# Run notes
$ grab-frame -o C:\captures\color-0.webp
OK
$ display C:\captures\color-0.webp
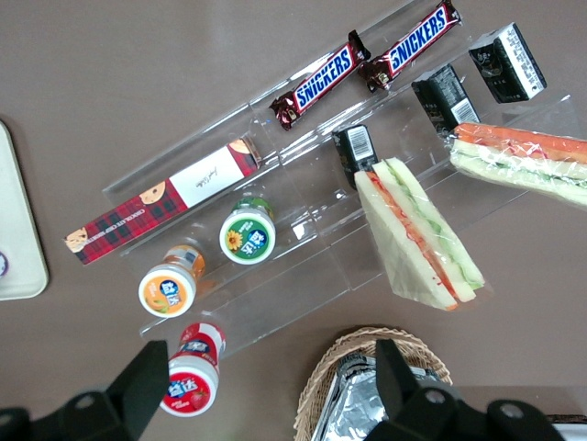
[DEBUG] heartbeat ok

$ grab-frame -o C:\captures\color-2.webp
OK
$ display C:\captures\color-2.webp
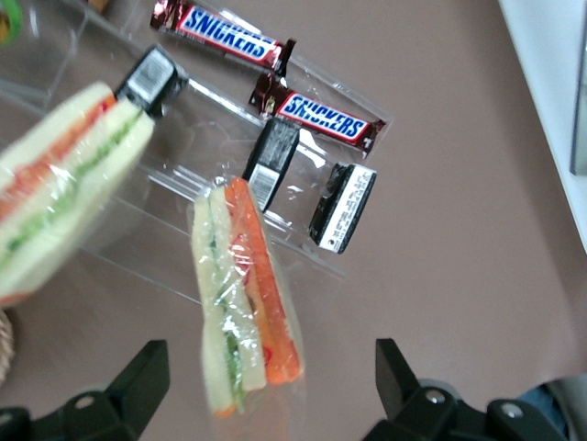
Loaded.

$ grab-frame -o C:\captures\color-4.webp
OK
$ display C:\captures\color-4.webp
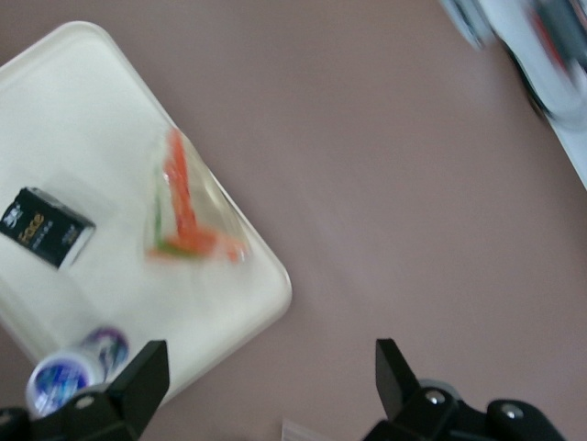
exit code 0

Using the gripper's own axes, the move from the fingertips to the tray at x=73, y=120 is 9 inches left, 5 inches up and 10 inches forward.
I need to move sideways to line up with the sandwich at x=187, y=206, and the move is 4 inches left.
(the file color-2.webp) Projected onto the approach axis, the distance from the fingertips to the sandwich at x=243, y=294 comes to 2 inches.
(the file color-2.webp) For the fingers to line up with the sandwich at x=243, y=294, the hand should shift 1 inch left.
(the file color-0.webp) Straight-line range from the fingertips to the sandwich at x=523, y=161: 11 inches.
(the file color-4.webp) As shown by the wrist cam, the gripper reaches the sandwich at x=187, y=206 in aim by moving up.
